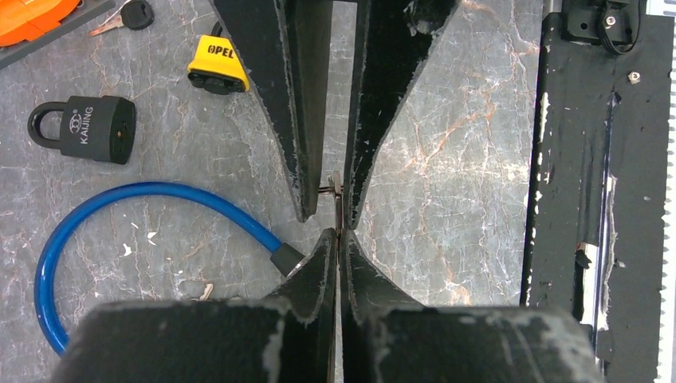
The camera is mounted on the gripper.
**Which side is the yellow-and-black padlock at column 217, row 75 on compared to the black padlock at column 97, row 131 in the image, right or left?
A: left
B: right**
B: right

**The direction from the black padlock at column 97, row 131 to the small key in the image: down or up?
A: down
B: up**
B: up

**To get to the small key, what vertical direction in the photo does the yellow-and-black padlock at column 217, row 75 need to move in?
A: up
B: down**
A: up

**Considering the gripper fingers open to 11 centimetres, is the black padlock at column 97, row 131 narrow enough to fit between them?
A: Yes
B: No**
A: Yes

